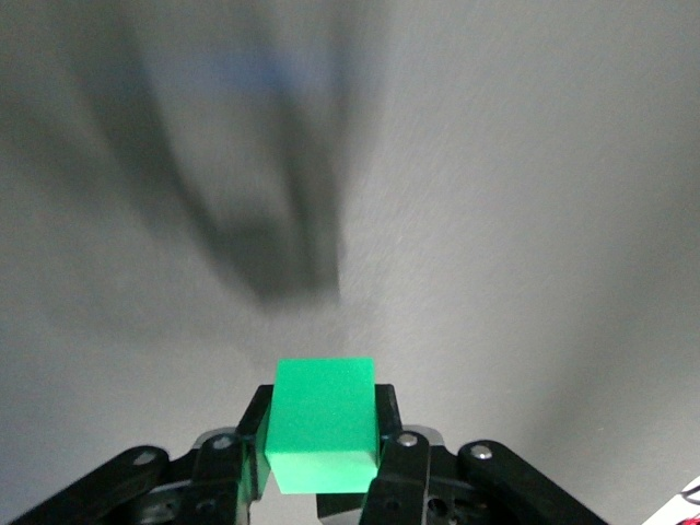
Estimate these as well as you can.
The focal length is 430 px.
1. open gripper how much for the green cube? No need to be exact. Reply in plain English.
The physical width of the green cube comes out to 33 millimetres.
